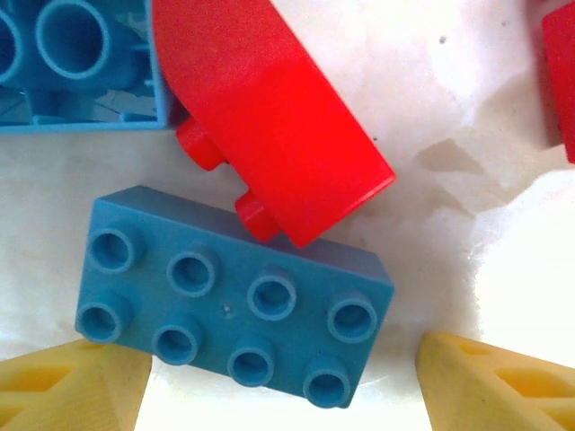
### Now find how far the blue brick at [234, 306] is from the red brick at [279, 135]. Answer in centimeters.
Best guess: 3.6 centimeters.

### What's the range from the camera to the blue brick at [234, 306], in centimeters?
Close to 7.1 centimeters.

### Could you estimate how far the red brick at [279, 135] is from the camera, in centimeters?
Depth: 5.3 centimeters.

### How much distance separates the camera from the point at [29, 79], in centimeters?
I'd estimate 6.5 centimeters.

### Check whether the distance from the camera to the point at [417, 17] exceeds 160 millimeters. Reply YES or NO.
NO

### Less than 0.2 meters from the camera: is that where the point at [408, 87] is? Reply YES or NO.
YES

